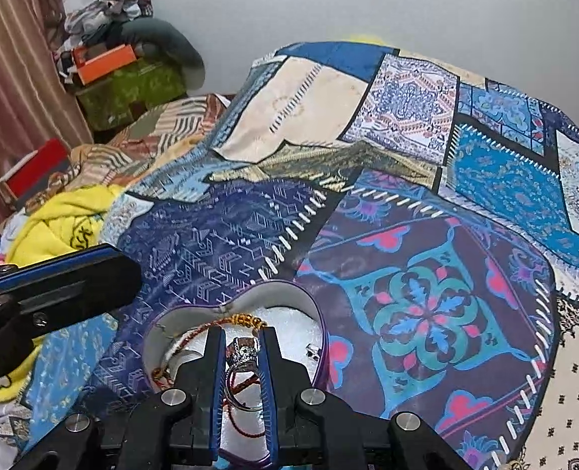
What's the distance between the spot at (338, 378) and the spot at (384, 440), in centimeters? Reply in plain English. Measured point to point, the spot at (338, 378) and the spot at (384, 440) are 10.2 centimeters apart.
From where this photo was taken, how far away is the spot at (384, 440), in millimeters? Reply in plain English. In this image, the depth of the spot at (384, 440) is roughly 64 millimeters.
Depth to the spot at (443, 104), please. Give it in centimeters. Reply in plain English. Looking through the camera, the spot at (443, 104) is about 48.7 centimeters away.
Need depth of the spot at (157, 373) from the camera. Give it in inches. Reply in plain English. The range from the camera to the spot at (157, 373) is 5.6 inches.
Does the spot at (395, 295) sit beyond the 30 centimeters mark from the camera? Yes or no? No
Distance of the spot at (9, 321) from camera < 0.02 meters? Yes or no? No
